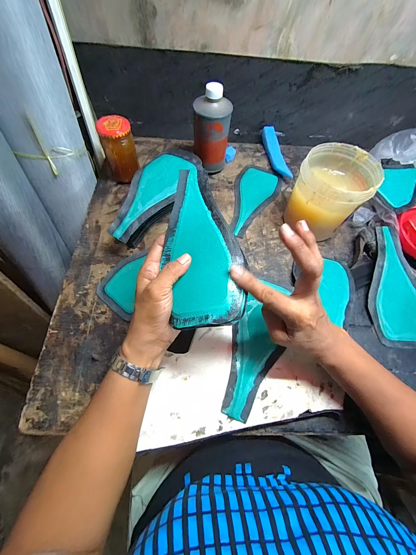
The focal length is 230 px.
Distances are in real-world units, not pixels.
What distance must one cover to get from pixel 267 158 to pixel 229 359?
488 millimetres

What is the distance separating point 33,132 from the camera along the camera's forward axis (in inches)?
14.41

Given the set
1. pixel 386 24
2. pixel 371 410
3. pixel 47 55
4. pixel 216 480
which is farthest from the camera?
pixel 386 24

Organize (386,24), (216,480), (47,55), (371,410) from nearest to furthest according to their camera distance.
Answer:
(216,480)
(371,410)
(47,55)
(386,24)

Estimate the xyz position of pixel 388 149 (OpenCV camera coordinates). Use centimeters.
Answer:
(45.2, -32.0, 56.9)

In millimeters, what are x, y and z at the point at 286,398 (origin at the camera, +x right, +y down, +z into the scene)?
(105, 162, 304)

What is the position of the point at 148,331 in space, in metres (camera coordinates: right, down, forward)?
(-0.065, 0.060, 0.249)

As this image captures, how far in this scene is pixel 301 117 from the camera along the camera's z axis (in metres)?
0.564

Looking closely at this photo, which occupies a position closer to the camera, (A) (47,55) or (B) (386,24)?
(A) (47,55)

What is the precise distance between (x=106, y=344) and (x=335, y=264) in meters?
0.417

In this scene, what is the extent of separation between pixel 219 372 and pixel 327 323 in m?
0.153

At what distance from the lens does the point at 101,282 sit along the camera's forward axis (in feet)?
1.270

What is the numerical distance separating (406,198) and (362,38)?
0.322m

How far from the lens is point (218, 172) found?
1.726 feet

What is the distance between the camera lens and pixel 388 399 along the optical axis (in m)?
0.261

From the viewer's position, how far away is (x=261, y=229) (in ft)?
1.516

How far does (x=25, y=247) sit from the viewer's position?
443mm

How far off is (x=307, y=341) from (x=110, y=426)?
22.5cm

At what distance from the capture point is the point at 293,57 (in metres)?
0.474

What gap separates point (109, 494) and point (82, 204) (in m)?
0.473

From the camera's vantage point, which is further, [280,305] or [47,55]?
[47,55]

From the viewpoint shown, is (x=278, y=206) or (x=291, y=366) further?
(x=278, y=206)

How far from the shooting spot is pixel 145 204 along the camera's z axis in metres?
0.392
